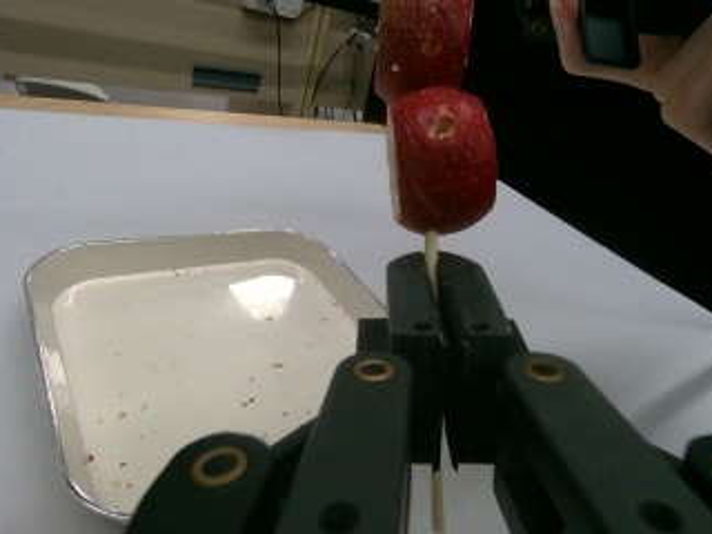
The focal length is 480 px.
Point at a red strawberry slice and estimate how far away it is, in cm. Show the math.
Location: (441, 141)
Endpoints: (442, 87), (442, 232)
Size in pixels = 232 - 87 = 145 px
True size ~ 2.7 cm
Distance = focal length * true size / size in pixels = 480 * 2.7 / 145 = 8.9 cm
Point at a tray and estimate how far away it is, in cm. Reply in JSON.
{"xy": [194, 328], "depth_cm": 22.7}
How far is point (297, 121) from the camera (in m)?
0.559
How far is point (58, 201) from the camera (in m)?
0.288
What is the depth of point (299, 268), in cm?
29.5
